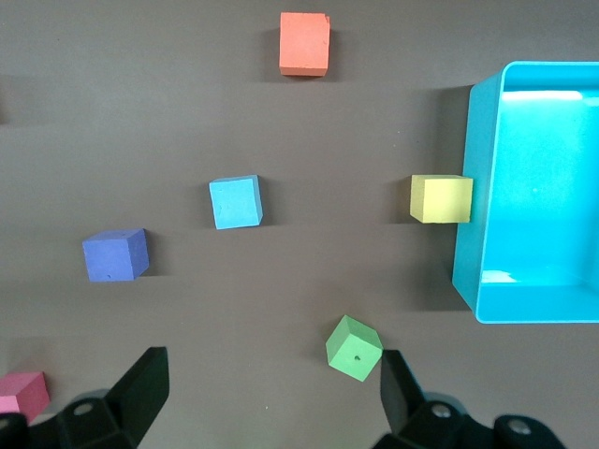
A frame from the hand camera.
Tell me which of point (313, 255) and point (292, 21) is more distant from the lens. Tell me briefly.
Looks like point (313, 255).
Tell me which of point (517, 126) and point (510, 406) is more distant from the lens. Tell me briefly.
Looks like point (510, 406).
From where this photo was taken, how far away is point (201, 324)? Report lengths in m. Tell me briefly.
The camera is 0.576 metres from point (201, 324).
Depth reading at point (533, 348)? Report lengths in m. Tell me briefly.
Close to 0.592 metres.
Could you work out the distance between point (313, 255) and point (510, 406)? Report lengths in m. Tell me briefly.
I'd say 0.435 metres.
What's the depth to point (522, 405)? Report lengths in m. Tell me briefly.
0.615 metres, roughly.
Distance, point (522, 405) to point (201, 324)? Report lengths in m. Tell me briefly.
Around 0.560 metres.
